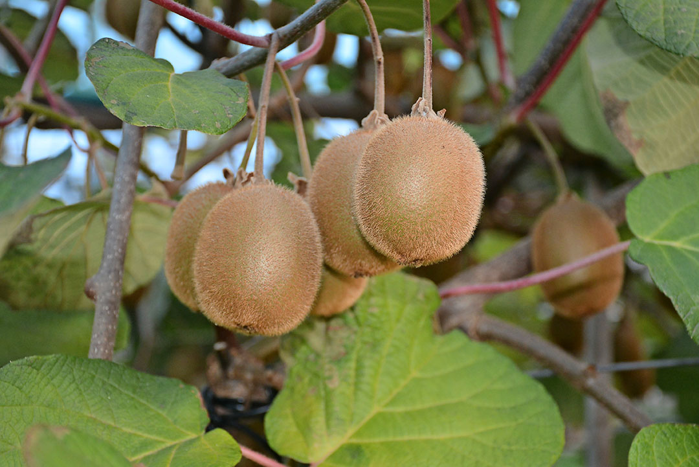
3D dist the thick brown branch near [557, 364] to the green leaf near [162, 91] ... 283 mm
3D dist the fuzzy brown kiwi near [258, 261] to the reddish stem near [536, 276] ... 191 mm
grip width for the reddish stem near [536, 276] ... 5 mm
